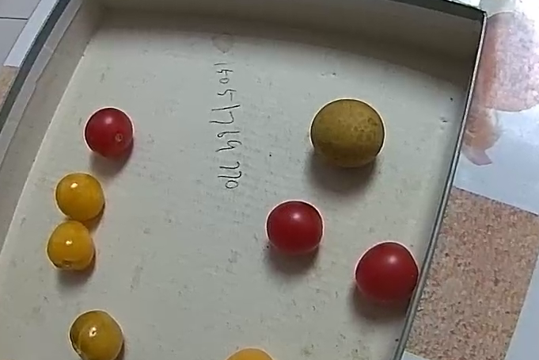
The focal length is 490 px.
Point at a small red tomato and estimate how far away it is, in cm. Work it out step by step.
Position in the image: (292, 224)
Edges: (266, 227), (322, 227)
Size in pixels = 322 - 266 = 56 px
True size: about 2.0 cm
Distance from the camera = focal length * true size / size in pixels = 490 * 2.0 / 56 = 17.5 cm
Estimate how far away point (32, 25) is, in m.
0.256
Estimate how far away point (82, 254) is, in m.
0.195
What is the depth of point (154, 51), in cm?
22.5
